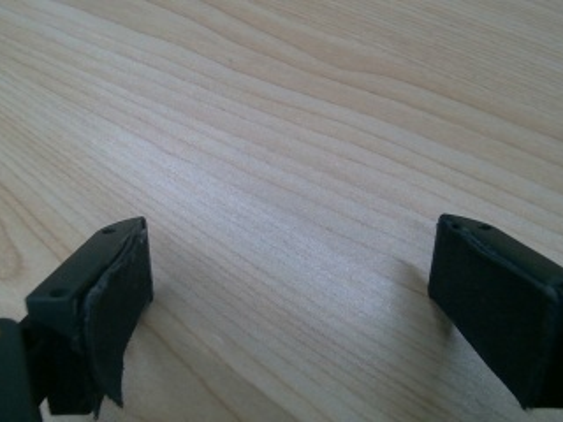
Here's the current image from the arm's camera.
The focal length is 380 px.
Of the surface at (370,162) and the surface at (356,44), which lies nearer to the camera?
surface at (370,162)

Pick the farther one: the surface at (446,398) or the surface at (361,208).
surface at (361,208)

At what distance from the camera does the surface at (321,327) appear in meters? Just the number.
0.101

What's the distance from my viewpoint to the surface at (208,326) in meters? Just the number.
0.099

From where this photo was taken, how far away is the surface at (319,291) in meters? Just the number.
0.106

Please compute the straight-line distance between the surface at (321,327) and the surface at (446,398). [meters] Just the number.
0.034

